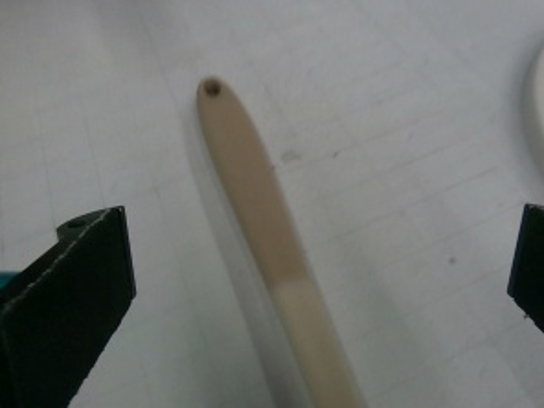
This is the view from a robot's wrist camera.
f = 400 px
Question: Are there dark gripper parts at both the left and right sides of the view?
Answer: Yes, on both sides

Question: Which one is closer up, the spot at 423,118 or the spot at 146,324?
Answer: the spot at 146,324

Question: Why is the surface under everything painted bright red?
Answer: The surface isn't red; it is whitish-grey with faint lines and marks.

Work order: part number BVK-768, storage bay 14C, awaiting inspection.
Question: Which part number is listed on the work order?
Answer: BVK-768

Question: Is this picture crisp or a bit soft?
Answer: A bit soft and blurry

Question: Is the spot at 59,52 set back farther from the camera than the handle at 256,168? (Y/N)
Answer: Y

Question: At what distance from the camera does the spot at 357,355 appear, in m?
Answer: 0.142 metres

